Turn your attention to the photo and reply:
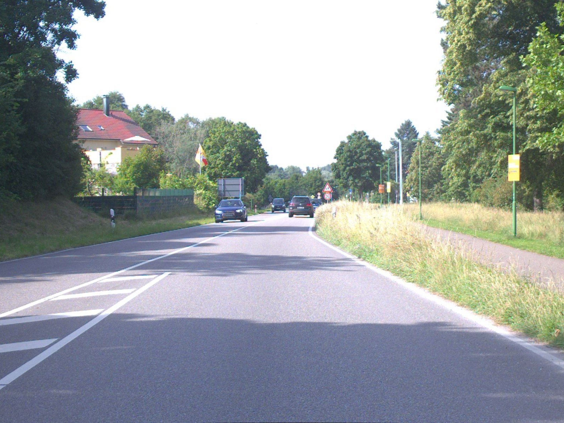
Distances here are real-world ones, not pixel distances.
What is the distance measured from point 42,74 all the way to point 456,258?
28058mm

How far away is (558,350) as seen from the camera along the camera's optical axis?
39.5 ft

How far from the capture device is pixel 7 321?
14.3 metres

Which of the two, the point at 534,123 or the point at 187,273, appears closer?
the point at 187,273

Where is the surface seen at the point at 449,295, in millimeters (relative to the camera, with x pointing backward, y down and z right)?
(-18412, 1277, 2559)

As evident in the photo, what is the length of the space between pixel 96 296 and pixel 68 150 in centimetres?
3517

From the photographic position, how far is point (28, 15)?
4606 cm

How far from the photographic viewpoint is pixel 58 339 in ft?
41.2

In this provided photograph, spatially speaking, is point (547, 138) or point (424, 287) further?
point (547, 138)

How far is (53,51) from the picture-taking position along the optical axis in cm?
4527

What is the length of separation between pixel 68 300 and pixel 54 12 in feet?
100

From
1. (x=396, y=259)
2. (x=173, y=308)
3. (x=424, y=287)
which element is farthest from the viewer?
(x=396, y=259)

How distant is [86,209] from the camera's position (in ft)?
183

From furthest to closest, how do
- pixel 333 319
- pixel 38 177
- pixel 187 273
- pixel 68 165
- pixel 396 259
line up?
pixel 68 165
pixel 38 177
pixel 396 259
pixel 187 273
pixel 333 319

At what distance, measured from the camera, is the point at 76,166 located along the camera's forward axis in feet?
174

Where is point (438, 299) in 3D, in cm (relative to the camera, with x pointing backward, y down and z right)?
(-1789, 129, 232)

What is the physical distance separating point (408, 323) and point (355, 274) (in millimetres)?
8809

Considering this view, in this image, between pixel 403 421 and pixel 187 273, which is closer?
pixel 403 421

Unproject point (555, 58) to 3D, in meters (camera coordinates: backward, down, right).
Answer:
(-41.46, -5.24, 9.40)

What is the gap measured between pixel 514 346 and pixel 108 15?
38.9 metres

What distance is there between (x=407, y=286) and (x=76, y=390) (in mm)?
11552

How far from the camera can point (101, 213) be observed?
192 feet

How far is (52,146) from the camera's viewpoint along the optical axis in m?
51.0
